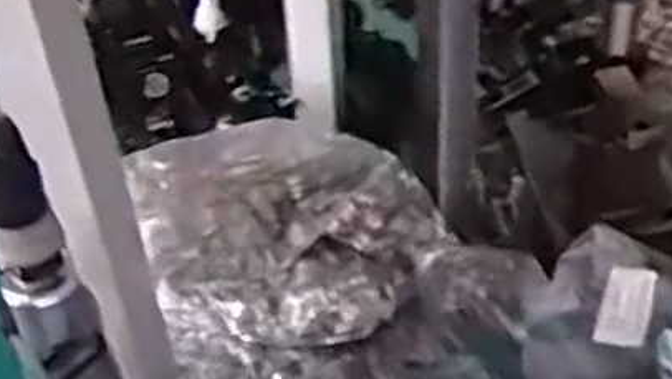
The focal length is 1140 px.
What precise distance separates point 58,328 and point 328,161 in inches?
11.13

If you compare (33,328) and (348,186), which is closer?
(33,328)

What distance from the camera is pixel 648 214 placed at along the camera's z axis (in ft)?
2.450

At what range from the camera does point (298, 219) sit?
67.7 cm

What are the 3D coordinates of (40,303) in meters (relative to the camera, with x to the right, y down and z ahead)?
(-0.115, 0.045, 0.446)

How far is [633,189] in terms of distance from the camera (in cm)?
74.0

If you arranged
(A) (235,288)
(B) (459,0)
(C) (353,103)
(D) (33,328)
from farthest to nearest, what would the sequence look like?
(C) (353,103) > (A) (235,288) > (B) (459,0) > (D) (33,328)

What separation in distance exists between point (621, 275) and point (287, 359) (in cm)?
20.7

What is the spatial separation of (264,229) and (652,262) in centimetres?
22.2

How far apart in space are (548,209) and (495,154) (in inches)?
2.60

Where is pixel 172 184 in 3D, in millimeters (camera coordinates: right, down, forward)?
(-101, -3, 712)

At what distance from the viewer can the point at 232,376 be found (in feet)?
2.215

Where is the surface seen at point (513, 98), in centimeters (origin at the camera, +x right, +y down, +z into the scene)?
(13.2, -6.7, 84.1)

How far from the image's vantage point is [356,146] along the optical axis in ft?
2.391

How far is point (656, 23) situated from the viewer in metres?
0.932

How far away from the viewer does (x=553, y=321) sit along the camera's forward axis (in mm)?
590

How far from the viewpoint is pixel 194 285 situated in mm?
673

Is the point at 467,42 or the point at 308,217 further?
the point at 308,217

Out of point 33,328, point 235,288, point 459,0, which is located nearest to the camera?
point 33,328

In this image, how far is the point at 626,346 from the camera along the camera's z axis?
604mm

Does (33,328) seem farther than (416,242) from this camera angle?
No

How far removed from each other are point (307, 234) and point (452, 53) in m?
0.144

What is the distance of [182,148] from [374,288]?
0.564 feet
